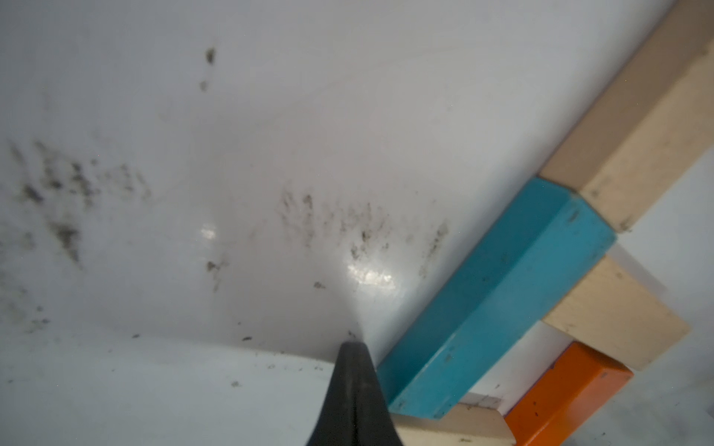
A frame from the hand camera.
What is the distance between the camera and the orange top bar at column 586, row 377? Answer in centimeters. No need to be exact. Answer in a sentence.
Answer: Looking through the camera, the orange top bar at column 586, row 377 is about 12 cm away.
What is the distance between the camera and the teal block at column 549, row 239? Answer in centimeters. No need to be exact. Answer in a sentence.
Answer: Looking through the camera, the teal block at column 549, row 239 is about 7 cm away.
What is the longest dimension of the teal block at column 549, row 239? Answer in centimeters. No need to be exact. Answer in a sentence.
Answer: The actual length of the teal block at column 549, row 239 is close to 9 cm.
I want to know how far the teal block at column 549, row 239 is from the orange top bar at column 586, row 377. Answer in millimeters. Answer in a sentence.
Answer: The direct distance between the teal block at column 549, row 239 and the orange top bar at column 586, row 377 works out to 99 mm.
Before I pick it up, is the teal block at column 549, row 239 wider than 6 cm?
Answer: no
